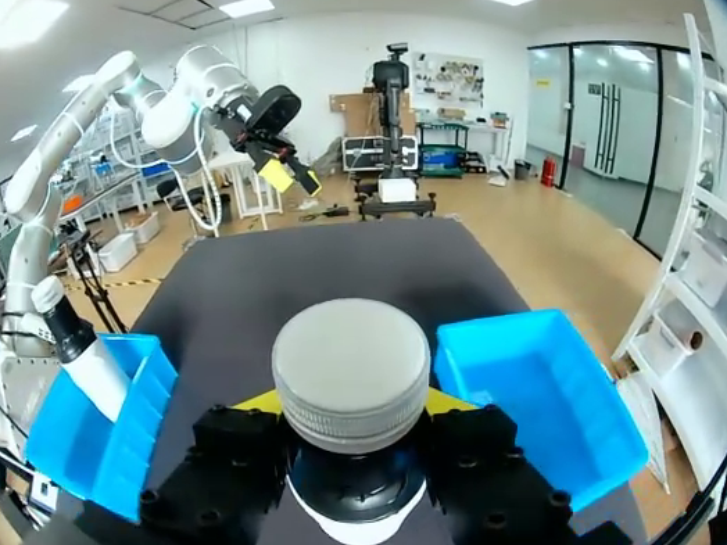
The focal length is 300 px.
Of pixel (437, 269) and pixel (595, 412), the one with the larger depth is pixel (437, 269).
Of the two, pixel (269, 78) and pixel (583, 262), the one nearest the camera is pixel (583, 262).
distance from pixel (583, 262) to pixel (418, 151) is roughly 2.57 m
